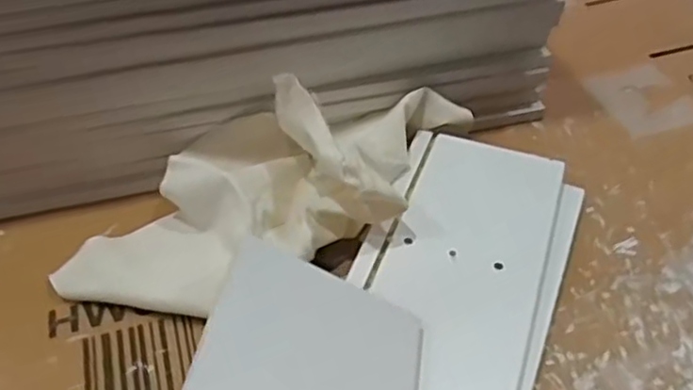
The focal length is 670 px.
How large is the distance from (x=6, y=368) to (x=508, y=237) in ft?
1.12

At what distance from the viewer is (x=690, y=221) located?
20.27 inches

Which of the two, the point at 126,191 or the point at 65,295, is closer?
the point at 65,295

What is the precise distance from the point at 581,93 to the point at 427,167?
204 millimetres

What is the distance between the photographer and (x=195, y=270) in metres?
0.46

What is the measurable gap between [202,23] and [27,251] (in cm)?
21.2

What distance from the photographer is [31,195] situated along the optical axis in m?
0.52

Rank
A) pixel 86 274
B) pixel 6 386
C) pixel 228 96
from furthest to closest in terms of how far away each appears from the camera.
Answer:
pixel 228 96 > pixel 86 274 > pixel 6 386

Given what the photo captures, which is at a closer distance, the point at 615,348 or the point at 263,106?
the point at 615,348

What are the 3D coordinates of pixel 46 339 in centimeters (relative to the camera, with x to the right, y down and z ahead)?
(-19.6, 9.4, 43.5)

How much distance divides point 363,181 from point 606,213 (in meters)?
0.21

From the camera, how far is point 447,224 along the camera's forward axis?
47.9cm

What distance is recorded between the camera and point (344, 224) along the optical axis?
0.47 m

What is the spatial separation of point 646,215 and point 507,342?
0.618 feet

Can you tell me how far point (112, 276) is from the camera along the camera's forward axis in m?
0.46

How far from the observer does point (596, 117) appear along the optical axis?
606mm

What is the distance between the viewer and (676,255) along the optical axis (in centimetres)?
49.2

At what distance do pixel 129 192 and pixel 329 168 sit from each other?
19.5 centimetres

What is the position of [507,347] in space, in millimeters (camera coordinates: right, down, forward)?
(98, 93, 409)

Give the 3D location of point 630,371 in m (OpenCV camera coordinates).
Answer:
(0.179, 0.111, 0.421)

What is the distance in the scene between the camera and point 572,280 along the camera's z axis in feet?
1.54

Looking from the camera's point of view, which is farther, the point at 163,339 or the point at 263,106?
the point at 263,106

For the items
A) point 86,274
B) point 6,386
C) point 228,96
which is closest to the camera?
point 6,386
